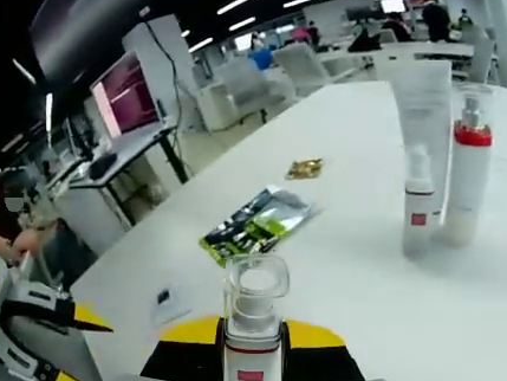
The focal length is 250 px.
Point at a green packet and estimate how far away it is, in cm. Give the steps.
Location: (253, 226)
Endpoints: (215, 260), (297, 196)
Apparent size = √((297 − 215)² + (260 − 196)²) = 104 px
Real size ≈ 15.5 cm
Distance from the camera = focal length × real size ÷ apparent size = 250 × 15.5 ÷ 104 = 37.3 cm
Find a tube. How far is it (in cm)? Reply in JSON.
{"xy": [424, 108], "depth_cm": 16.2}
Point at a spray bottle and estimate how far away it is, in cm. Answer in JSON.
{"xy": [253, 322], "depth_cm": 9.8}
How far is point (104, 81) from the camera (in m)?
0.630
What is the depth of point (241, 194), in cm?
45.3
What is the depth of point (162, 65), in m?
3.738
